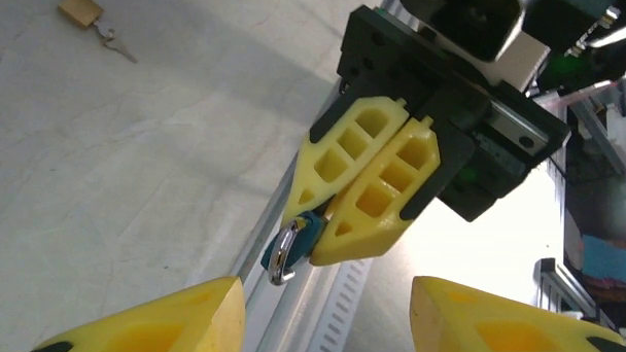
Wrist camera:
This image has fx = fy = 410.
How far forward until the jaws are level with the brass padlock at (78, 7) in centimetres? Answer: about 26.9 cm
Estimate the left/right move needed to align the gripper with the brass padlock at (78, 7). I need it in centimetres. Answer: left: 19.6 cm
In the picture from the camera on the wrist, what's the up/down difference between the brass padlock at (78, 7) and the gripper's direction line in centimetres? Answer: up: 3.1 cm
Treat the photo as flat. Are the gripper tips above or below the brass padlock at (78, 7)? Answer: below
